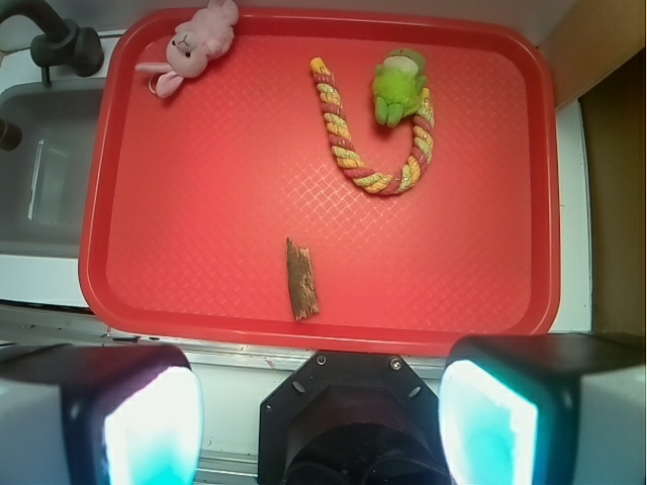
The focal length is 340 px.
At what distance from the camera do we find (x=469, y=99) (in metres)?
0.296

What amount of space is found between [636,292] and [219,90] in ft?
1.290

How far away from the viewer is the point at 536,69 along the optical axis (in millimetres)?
285

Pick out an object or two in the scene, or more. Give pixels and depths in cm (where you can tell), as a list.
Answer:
- rope toy (346, 159)
- wood chip (302, 281): 27.1 cm
- red tray (101, 183): 29.1 cm

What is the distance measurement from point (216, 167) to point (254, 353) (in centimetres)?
16.7

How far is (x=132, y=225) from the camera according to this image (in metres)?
0.298

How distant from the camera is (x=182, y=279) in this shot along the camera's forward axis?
291 mm

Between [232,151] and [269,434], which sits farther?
[232,151]

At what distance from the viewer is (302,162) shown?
295 mm

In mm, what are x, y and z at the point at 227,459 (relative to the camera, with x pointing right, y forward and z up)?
(-68, 276, -182)

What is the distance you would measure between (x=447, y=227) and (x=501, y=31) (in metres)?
0.194

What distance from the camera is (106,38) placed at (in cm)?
32.0

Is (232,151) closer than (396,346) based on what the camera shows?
No

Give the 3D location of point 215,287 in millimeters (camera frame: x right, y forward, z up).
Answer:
(-79, 289, -35)

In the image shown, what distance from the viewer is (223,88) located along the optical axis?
1.003 ft

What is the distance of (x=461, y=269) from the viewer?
0.921 feet

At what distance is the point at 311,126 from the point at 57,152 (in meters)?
0.254
